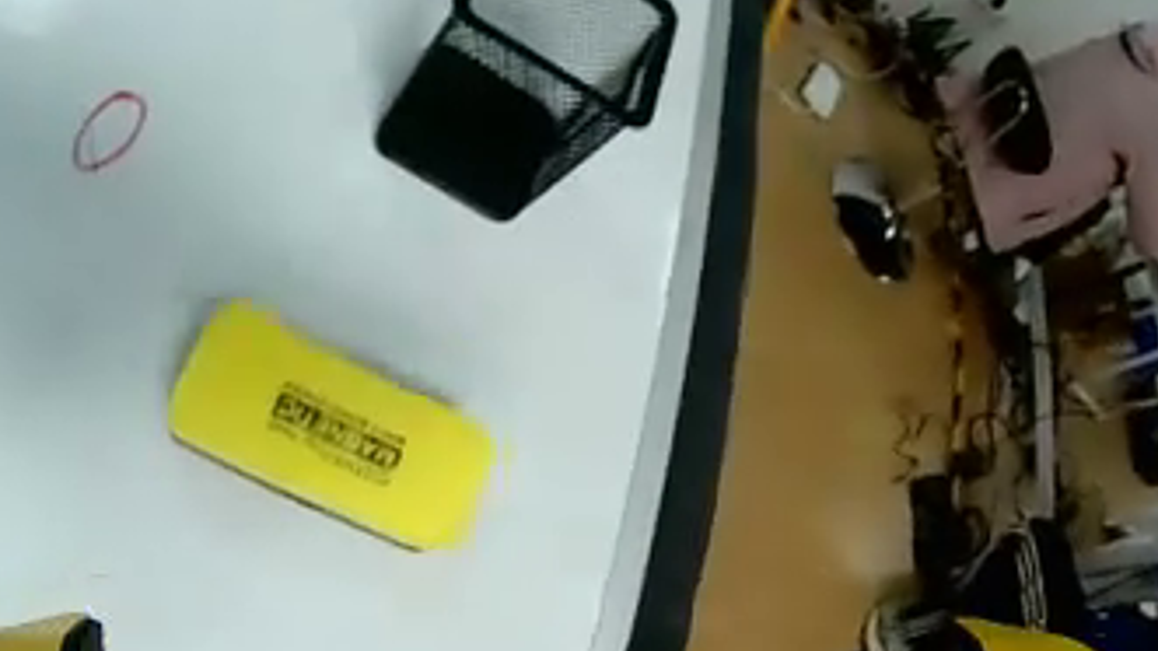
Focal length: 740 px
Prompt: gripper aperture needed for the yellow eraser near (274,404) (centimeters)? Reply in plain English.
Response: The yellow eraser near (274,404) measures 4.8 cm across.

